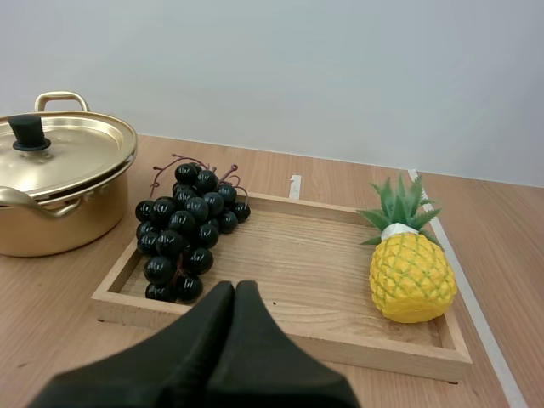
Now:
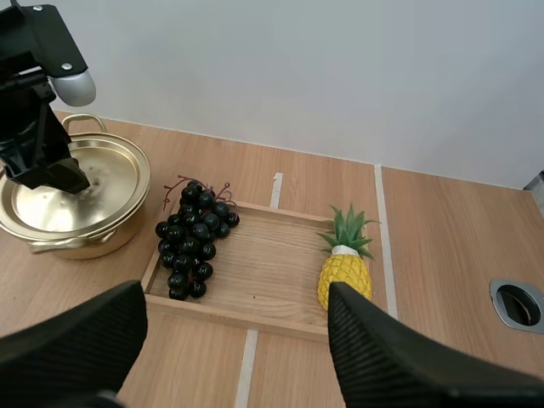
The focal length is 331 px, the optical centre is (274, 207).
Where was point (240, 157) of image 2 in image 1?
[250, 162]
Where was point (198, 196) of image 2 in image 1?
[196, 175]
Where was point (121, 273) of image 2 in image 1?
[81, 275]
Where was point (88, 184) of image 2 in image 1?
[49, 147]
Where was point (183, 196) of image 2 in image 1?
[176, 177]
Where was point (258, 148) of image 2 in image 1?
[270, 154]
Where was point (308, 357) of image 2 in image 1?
[369, 394]
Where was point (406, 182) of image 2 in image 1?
[450, 185]
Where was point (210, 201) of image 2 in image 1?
[212, 181]
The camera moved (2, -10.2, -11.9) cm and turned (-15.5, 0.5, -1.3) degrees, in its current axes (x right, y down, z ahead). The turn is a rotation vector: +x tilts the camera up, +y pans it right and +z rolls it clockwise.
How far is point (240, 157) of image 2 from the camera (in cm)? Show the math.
In image 1: (250, 162)
Lens distortion: small
Without the rotation = (250, 162) rotated by (15.5, -0.5, 1.3) degrees = (247, 64)
Shift in y = 64 - 157 = -93 px
Pixels from centre = 64 - 207 = -143 px
Depth = (focal length * move down - pixels from centre * move ahead) / shift = (331 * (-10.2) - (-143) * (-11.9)) / (-93) = (-3376.2 - 1701.7) / (-93) = -5077.9 / (-93) = 54.6 cm
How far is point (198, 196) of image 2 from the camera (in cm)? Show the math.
In image 1: (196, 175)
Lens distortion: small
Without the rotation = (196, 175) rotated by (15.5, -0.5, 1.3) degrees = (189, 78)
Shift in y = 78 - 196 = -118 px
Pixels from centre = 78 - 207 = -129 px
Depth = (focal length * move down - pixels from centre * move ahead) / shift = (331 * (-10.2) - (-129) * (-11.9)) / (-118) = (-3376.2 - 1535.1) / (-118) = -4911.3 / (-118) = 41.6 cm
